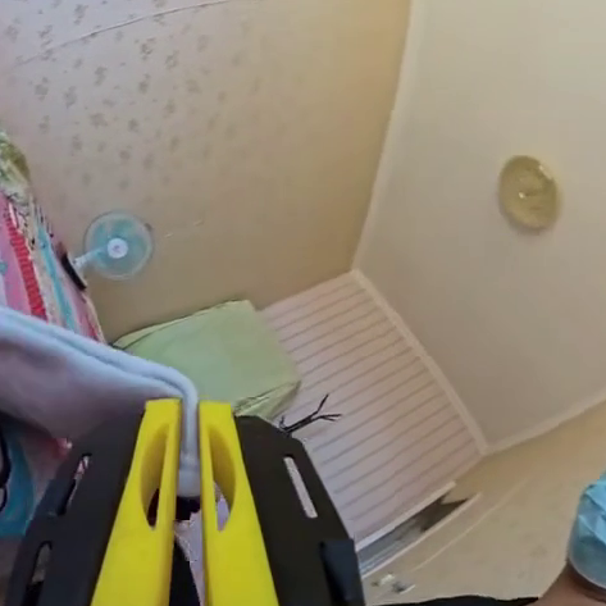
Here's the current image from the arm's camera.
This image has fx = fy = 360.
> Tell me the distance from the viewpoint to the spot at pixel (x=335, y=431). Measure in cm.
approximately 274 cm
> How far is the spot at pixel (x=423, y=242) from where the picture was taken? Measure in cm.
approximately 275 cm
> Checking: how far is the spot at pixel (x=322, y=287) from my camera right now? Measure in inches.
approximately 141 in
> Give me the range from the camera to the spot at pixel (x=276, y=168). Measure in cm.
approximately 232 cm
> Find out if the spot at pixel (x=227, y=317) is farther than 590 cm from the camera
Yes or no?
no
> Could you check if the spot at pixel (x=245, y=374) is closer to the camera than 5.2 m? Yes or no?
yes
